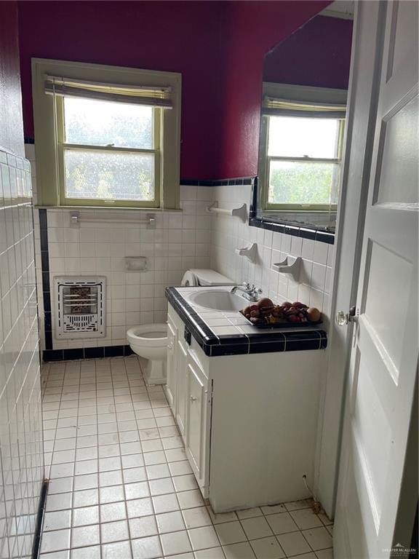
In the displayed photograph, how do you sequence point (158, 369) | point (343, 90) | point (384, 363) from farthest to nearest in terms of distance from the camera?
1. point (158, 369)
2. point (343, 90)
3. point (384, 363)

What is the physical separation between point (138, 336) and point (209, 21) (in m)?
2.54

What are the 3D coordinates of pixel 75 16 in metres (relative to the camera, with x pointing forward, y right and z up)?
(3.03, -0.97, 1.91)

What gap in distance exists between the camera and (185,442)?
2.25 metres

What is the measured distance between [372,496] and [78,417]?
1.98 metres

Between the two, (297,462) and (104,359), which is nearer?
(297,462)

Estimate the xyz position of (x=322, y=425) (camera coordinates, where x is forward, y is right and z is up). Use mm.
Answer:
(1908, 517, -667)

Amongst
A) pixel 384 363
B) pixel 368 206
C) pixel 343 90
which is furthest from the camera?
pixel 343 90

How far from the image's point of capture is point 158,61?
10.7 feet

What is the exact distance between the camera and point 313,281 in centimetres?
200

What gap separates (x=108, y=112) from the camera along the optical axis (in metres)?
3.26

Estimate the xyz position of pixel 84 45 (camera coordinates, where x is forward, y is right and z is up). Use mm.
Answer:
(3080, -926, 1727)

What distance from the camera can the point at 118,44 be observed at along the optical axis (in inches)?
124

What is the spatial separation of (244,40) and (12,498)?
294 cm

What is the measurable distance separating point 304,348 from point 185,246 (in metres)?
1.96

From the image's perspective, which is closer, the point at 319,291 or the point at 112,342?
the point at 319,291

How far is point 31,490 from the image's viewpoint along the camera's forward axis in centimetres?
158

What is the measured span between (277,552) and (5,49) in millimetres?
2079

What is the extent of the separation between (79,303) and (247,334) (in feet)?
6.69

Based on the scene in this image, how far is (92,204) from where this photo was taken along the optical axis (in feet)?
11.0

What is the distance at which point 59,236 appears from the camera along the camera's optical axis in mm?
3303

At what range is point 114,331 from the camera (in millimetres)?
3574
